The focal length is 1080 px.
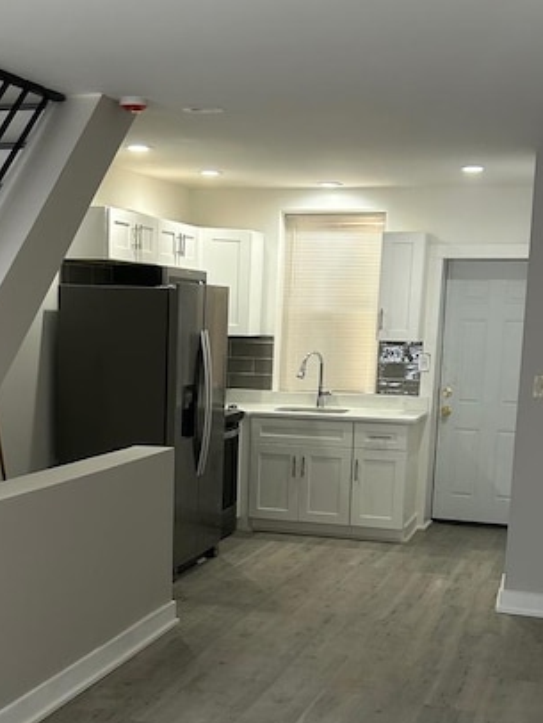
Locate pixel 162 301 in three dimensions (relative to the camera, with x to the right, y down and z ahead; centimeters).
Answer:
(-59, -31, 586)

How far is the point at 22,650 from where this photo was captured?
3.69m

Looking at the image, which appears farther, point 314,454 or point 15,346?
point 314,454

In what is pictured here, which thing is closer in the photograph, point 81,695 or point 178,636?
point 81,695

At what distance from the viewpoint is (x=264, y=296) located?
802cm

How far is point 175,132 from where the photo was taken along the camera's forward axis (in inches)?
212

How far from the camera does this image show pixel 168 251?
6.94 m

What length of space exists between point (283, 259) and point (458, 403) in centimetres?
165

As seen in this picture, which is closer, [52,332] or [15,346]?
[15,346]

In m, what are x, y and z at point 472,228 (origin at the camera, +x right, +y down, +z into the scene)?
(1.38, -0.89, 7.75)

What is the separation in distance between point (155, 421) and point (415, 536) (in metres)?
2.52

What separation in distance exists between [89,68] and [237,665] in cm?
246

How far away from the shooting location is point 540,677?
180 inches

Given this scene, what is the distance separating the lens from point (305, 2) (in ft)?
10.0

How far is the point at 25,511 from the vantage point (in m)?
3.70

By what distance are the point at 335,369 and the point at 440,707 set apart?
4.08m

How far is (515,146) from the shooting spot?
5.66 metres

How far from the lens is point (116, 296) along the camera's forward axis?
591 centimetres

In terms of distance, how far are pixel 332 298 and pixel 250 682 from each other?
415cm

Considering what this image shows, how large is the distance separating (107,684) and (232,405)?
3865 mm

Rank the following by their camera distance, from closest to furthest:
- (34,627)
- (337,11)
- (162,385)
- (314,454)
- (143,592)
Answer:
(337,11) < (34,627) < (143,592) < (162,385) < (314,454)

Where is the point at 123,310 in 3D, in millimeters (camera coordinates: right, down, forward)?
(-804, -268, 5897)

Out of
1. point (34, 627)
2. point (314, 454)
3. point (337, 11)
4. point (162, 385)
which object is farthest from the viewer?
point (314, 454)
